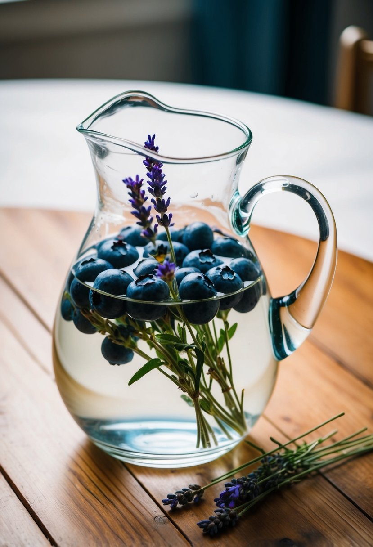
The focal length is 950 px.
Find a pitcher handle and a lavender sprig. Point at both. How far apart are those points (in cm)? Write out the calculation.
Pitcher handle: at (319, 276), depth ≈ 49.8 cm
Lavender sprig: at (157, 185), depth ≈ 46.1 cm
Gap across the image ≈ 9.5 cm
Depth gap = 49.8 − 46.1 = 3.7 cm
Total distance = √(gap across the image² + depth gap²) = √(9.5² + 3.7²) = 10.2 cm
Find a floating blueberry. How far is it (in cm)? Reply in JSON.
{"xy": [197, 293], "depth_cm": 46.7}
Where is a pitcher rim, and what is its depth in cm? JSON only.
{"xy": [172, 109], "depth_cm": 53.3}
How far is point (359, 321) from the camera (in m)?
0.645
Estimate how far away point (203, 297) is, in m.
0.468
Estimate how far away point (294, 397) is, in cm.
58.1
